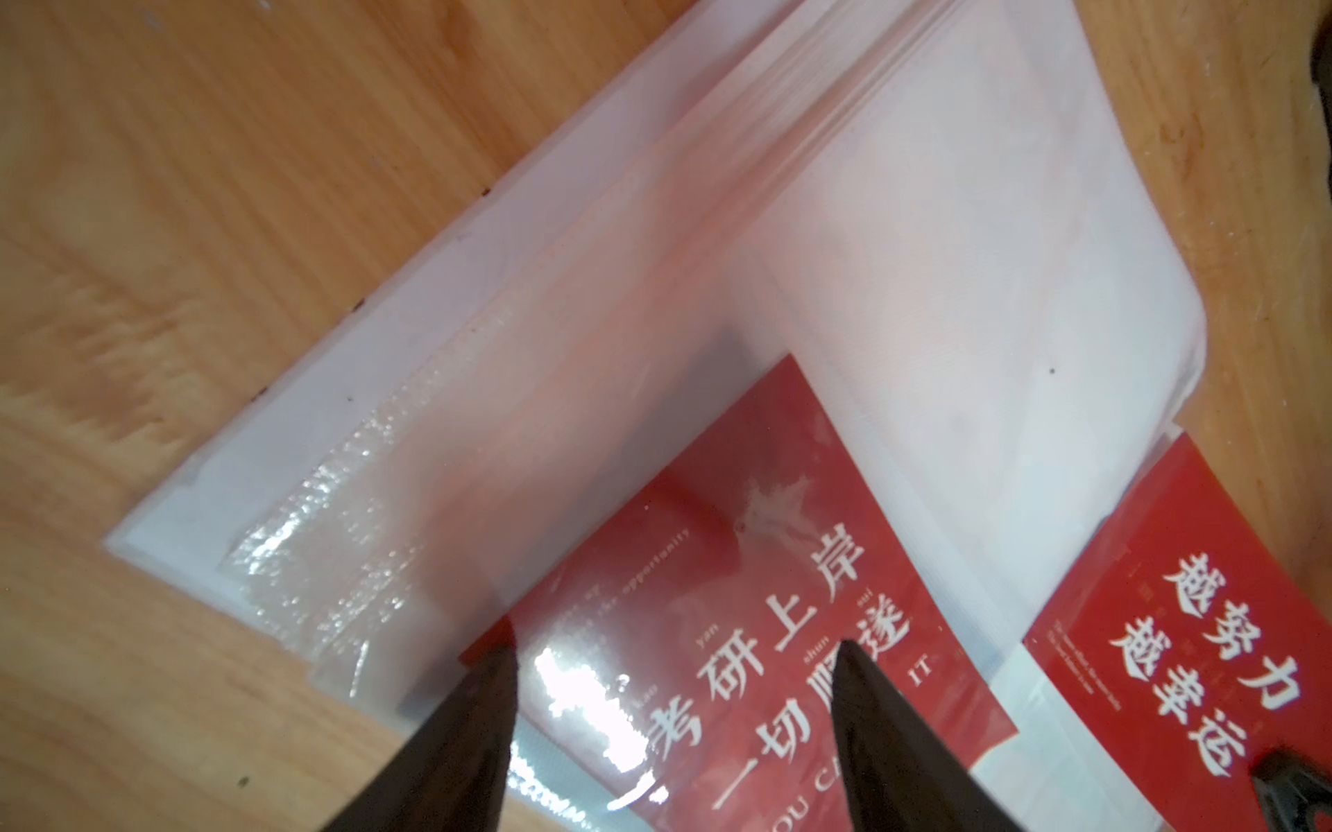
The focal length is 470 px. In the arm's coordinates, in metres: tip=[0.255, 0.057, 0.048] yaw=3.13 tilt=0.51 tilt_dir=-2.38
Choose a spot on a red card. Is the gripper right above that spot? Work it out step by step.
Red card: at (1176, 639)
Spot straight below the gripper: (626, 599)
Gap right in the image ~ 0.208 m
Gap up in the image ~ -0.043 m
Image right, in the arm's axes = (cos(yaw), sin(yaw)) = (cos(3.13), sin(3.13)) = (-1.000, 0.012)
Image up, in the arm's axes = (-sin(yaw), cos(yaw)) = (-0.012, -1.000)
Move = gap right * image right + gap up * image up = 0.208 * (-1.000, 0.012) + (-0.043) * (-0.012, -1.000) = (-0.207, 0.045) m
New position = tip + move = (0.255, 0.057) + (-0.207, 0.045) = (0.048, 0.102) m
Distance to move = sqrt((-0.207)**2 + 0.045**2) = 0.212 m
Lined up (within 0.02 m)? 0.212 >= 0.02, so no
